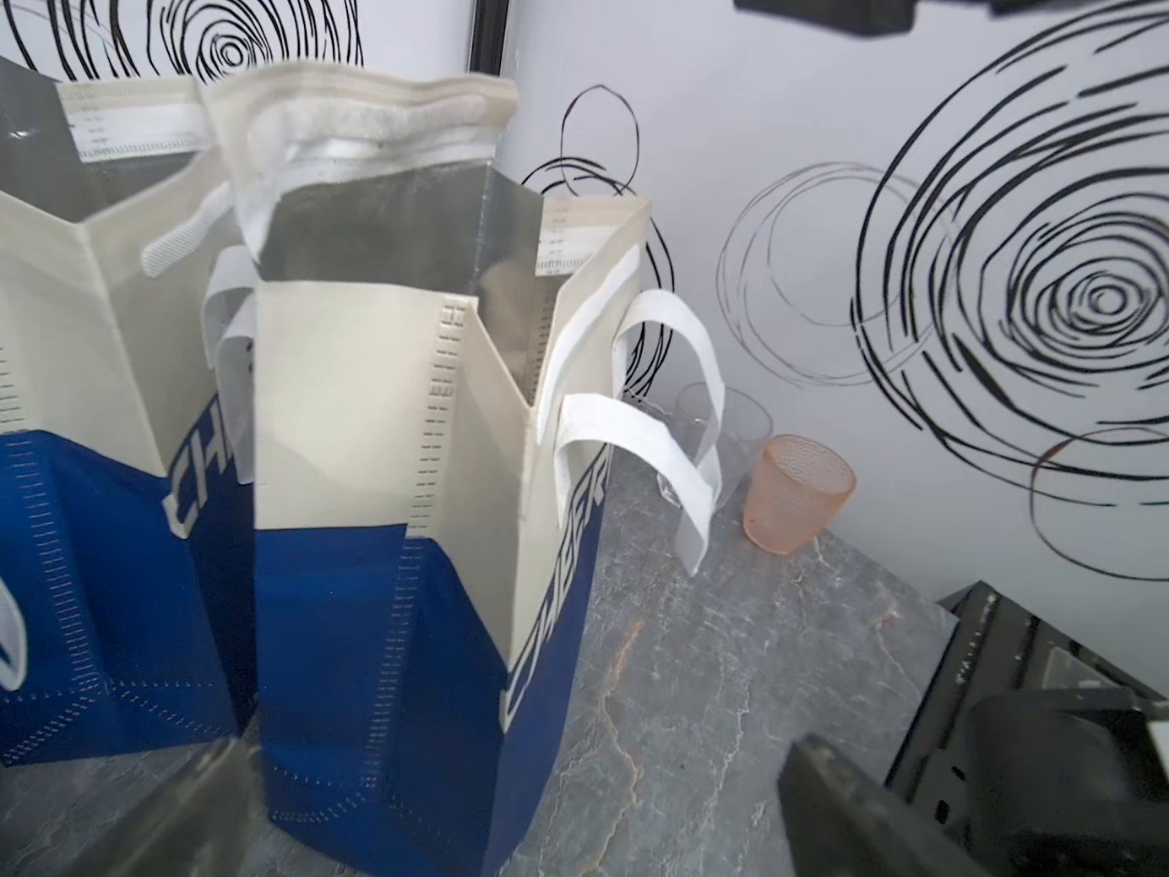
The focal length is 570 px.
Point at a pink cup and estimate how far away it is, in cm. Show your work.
Position in the image: (797, 496)
Opposite edges: (773, 552), (819, 443)
Span in pixels = √((819 − 773)² + (552 − 443)²) = 118 px
True span ≈ 9.7 cm
Distance from the camera = focal length × true span ÷ span in pixels = 570 × 9.7 ÷ 118 = 46.9 cm
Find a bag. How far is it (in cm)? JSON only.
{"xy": [409, 454], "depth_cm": 16.9}
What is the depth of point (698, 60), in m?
0.561
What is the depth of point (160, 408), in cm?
19.5
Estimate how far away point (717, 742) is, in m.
0.362
